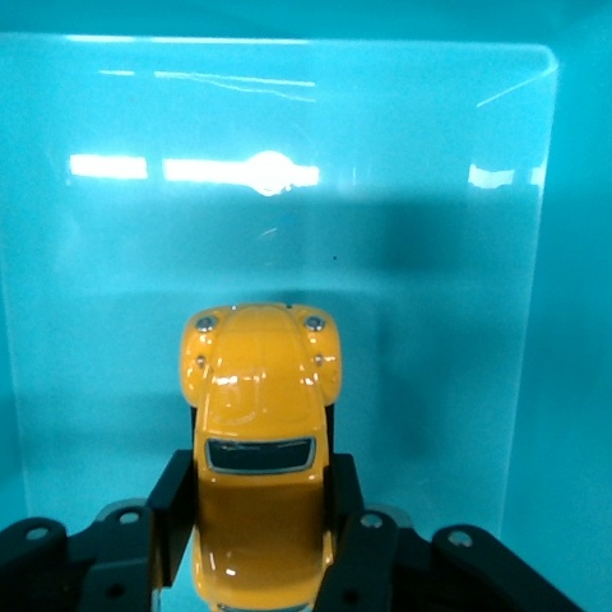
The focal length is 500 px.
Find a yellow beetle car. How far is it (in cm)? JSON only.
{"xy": [260, 435], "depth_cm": 13.4}
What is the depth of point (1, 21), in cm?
17.3
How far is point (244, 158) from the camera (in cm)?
19.6
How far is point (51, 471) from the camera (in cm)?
22.4
